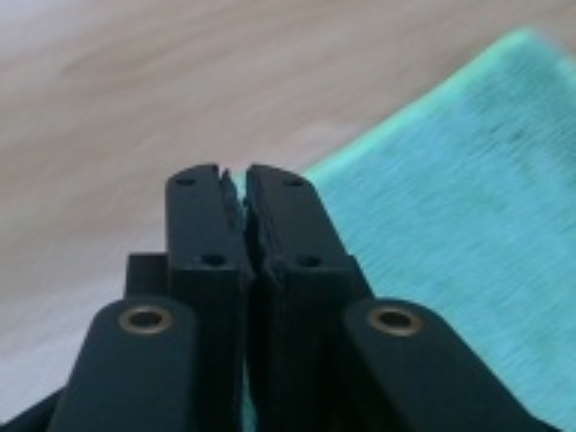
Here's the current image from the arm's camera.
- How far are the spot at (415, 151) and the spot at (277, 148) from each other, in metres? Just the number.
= 0.05
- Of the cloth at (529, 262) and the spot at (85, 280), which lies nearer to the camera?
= spot at (85, 280)
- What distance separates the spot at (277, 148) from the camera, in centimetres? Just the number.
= 21
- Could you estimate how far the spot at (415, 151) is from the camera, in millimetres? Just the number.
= 227
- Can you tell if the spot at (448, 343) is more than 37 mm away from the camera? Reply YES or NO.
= YES
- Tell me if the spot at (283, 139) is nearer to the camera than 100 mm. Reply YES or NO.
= NO
